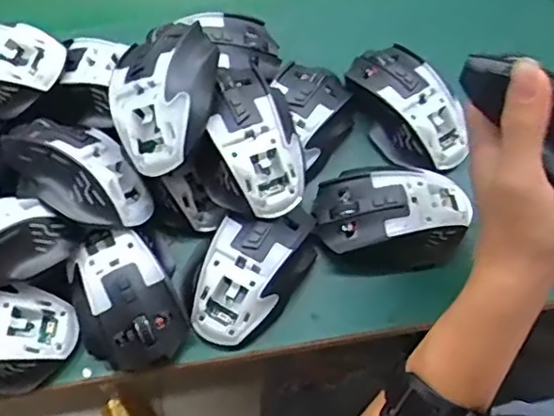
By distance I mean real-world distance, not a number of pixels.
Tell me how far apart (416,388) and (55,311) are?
244 millimetres

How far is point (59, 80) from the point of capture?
452 millimetres

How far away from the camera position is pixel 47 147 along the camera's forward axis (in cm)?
41.2

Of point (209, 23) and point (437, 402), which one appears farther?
point (209, 23)

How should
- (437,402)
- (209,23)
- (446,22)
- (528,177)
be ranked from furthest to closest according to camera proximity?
(446,22), (209,23), (437,402), (528,177)

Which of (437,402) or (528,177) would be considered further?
(437,402)

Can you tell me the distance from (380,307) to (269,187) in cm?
12.0

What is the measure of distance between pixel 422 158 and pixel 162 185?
203mm

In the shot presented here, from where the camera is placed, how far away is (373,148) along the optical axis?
1.652 ft

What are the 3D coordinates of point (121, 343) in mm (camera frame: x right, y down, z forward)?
(-105, 91, 412)

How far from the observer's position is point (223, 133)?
41.8cm

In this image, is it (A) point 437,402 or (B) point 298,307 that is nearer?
(A) point 437,402

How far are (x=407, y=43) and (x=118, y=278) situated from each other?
0.496 metres

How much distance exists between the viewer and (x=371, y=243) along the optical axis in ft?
1.462

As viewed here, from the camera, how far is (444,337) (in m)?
0.362

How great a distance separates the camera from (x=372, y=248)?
458 millimetres

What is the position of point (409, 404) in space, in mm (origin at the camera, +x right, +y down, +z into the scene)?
(78, 116, 369)

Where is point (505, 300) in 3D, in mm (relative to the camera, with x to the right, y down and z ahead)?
(125, 51, 344)

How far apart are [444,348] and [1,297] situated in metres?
0.284

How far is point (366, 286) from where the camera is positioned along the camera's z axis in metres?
0.461

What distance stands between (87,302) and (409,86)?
0.292m

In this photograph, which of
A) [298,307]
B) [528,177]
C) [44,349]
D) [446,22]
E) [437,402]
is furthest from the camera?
[446,22]

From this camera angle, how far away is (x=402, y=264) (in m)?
0.464
